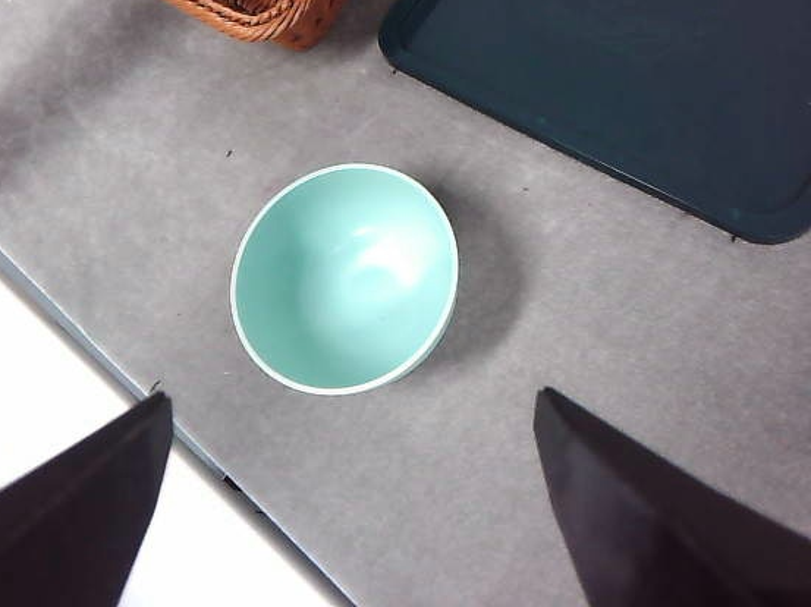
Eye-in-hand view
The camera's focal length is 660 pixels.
fingers to the dark tray at [621, 43] forward along the gripper's pointing direction (centimetres): 28.4
TCP line-up move for the dark tray at [621, 43] (centimetres): 14.9 to the right, 4.7 up
